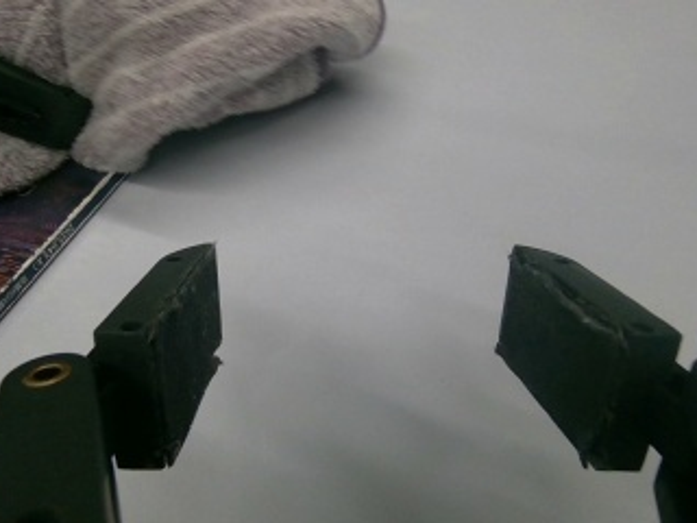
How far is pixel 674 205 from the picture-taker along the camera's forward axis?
17.1cm

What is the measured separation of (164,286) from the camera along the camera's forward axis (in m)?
0.079

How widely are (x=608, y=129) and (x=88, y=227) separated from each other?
0.209 m

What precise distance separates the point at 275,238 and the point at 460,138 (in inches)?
3.55

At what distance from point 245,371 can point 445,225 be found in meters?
0.084

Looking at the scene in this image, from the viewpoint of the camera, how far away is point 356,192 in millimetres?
178

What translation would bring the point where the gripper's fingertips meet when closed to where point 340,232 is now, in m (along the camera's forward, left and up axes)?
(0.052, 0.006, 0.017)

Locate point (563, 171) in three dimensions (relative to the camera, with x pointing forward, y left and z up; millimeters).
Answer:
(184, -81, 34)

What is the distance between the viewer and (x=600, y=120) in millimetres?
204

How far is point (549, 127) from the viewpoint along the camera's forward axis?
7.94 inches

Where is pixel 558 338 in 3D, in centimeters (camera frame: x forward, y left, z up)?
(8.1, -3.5, -1.3)

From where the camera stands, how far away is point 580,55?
23.9cm

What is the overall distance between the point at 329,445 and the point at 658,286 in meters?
0.111

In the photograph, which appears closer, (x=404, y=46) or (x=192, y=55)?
(x=192, y=55)

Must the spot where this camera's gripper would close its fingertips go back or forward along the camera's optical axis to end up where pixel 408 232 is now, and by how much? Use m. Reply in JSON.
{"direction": "forward", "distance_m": 0.052}

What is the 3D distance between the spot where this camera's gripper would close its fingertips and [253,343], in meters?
0.043

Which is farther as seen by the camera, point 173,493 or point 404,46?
point 404,46

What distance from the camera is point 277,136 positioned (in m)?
0.201

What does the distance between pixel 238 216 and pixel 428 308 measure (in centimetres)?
7.5

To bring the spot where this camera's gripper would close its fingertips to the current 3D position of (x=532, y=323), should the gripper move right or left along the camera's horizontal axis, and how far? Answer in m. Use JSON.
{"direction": "right", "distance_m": 0.031}

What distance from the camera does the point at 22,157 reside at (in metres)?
0.167

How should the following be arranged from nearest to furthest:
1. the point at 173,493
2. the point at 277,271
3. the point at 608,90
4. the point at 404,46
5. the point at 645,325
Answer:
the point at 645,325, the point at 173,493, the point at 277,271, the point at 608,90, the point at 404,46

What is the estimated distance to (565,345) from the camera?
8.0cm

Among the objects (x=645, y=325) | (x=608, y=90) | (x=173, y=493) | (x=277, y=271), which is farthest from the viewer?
(x=608, y=90)

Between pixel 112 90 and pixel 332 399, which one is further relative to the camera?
pixel 112 90

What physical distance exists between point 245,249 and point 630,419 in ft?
0.396

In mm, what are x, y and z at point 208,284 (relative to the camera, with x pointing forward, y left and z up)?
(92, 28, -5)
